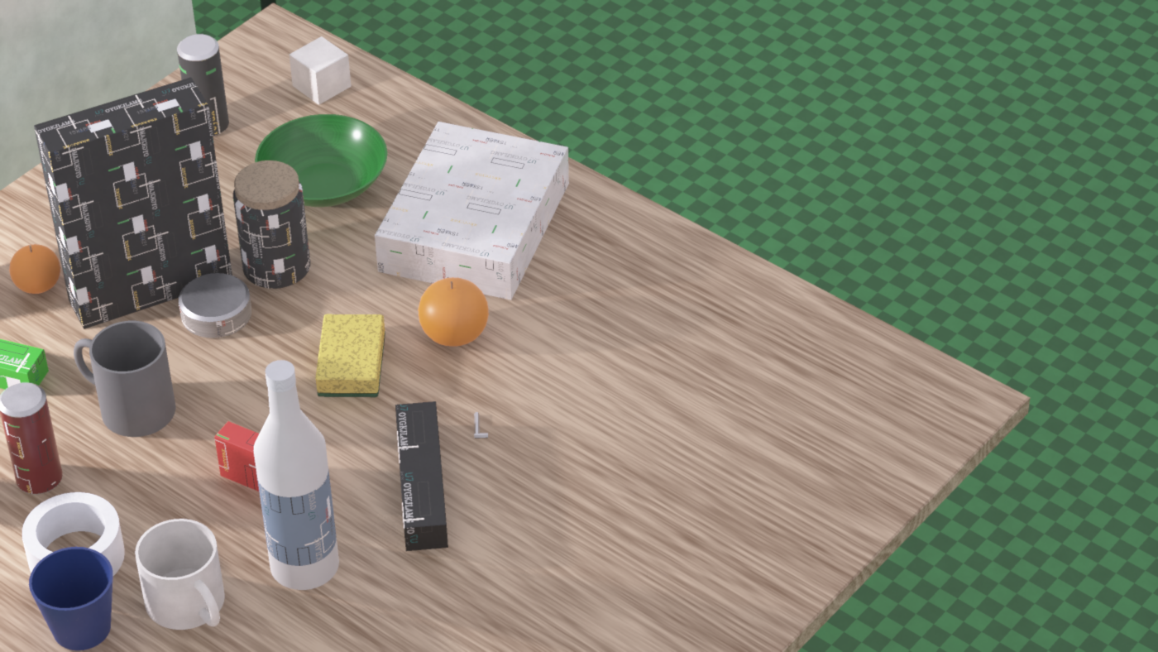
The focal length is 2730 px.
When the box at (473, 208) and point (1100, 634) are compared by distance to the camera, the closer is the box at (473, 208).
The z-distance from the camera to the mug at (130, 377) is 3.09 metres.
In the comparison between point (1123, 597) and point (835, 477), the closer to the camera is point (835, 477).
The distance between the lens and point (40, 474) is 3.07 metres.
